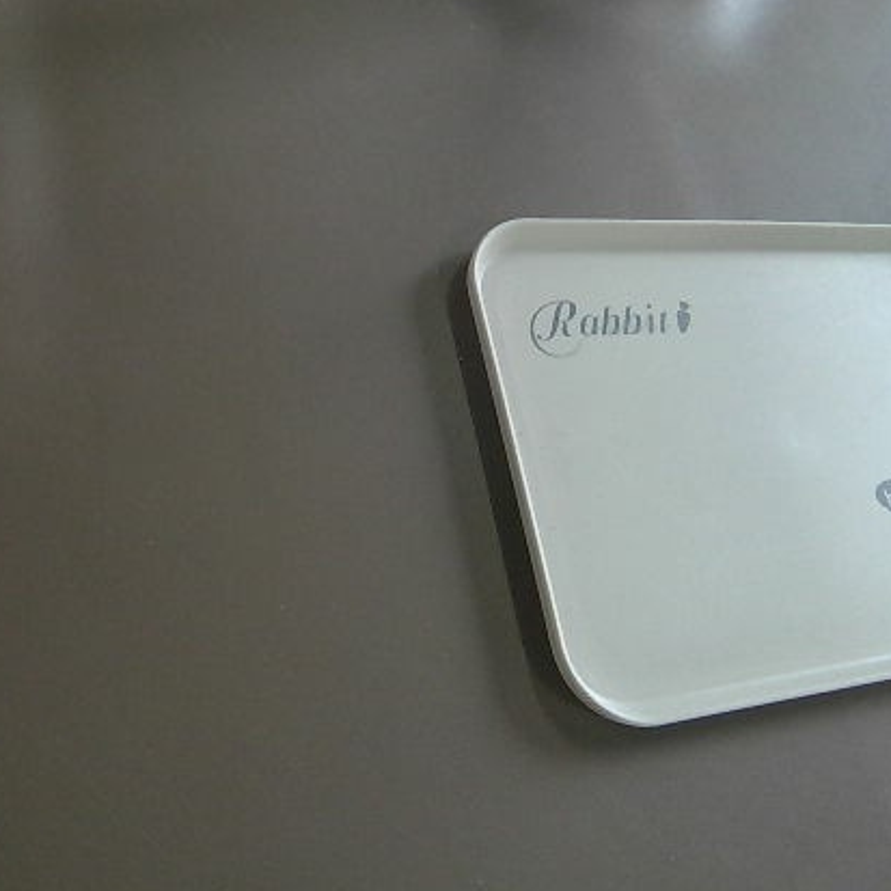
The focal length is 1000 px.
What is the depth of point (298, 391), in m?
0.398
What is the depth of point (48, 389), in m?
0.368
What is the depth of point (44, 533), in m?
0.349
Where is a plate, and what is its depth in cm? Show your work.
Pixel: (794, 484)
Opposite edges: (738, 222), (831, 688)
Apparent span = √((831 - 738)² + (688 - 222)²) = 475 px
True span ≈ 22.5 cm
Distance from the camera = focal length · true span / apparent span = 1000 · 22.5 / 475 = 47.4 cm
